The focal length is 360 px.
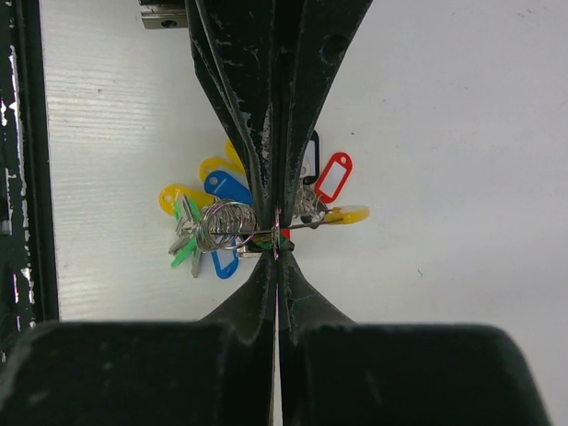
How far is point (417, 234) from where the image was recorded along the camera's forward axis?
0.34m

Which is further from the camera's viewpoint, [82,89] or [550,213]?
[550,213]

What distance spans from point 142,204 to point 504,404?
26.1 cm

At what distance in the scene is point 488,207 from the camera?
14.72 inches

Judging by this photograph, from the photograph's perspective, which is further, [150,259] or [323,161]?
[323,161]

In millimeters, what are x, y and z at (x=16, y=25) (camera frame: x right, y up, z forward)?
(-171, 120, 228)

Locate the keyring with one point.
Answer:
(226, 224)

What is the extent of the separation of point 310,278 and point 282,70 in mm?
224

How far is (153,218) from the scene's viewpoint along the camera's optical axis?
0.861 ft

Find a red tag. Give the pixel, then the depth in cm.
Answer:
(335,177), 31.2 cm

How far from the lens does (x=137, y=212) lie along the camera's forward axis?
0.849ft

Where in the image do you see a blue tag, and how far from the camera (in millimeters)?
[229, 188], 272 millimeters

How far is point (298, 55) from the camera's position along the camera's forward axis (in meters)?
0.10

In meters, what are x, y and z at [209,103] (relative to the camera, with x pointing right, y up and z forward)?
(-0.057, 0.083, 0.273)

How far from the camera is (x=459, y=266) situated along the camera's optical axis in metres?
0.36

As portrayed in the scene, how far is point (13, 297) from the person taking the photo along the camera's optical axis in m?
0.23

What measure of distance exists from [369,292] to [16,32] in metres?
0.33

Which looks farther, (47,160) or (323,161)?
(323,161)

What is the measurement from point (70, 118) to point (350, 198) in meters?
0.22

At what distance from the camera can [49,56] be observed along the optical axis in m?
0.24
